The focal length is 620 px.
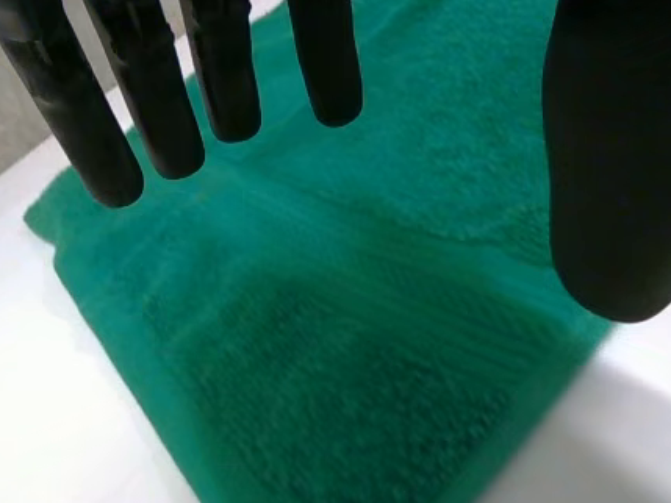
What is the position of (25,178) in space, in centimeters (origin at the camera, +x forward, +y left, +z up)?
(55.2, 28.2, 6.6)

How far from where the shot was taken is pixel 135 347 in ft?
0.786

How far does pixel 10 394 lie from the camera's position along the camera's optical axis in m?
0.264

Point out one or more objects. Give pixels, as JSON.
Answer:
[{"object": "towel", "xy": [363, 408]}]

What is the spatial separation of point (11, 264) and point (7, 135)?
0.301 metres

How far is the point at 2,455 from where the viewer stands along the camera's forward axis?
23.0 cm

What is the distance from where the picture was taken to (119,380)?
22.9 centimetres

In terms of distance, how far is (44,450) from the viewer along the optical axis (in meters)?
0.219

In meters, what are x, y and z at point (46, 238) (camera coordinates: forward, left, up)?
(0.389, 0.186, 0.008)

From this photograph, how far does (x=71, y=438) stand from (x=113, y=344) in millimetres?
44

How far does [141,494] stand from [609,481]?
130mm

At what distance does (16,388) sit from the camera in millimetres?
264

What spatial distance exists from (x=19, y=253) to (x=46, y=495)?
23.7 cm

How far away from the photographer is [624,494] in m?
0.128

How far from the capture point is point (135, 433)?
0.666 feet
